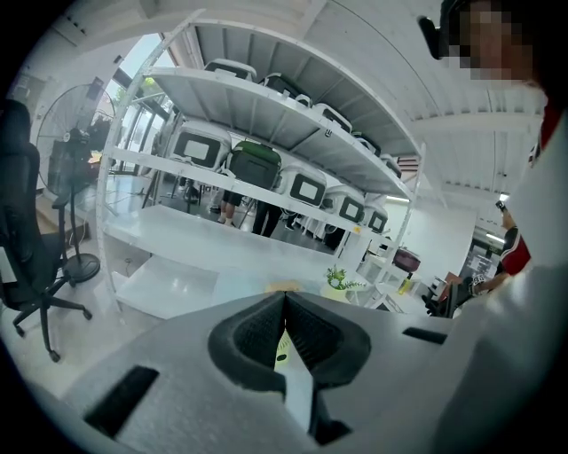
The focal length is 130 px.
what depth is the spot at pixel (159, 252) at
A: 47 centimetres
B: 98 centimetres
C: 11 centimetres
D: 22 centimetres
A

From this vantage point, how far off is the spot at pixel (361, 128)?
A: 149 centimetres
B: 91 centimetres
B

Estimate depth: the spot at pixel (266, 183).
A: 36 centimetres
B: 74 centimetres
B

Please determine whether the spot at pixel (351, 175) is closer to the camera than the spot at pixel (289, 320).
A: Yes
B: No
B

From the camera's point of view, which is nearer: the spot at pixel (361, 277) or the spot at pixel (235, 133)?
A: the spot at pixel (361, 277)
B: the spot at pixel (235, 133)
B

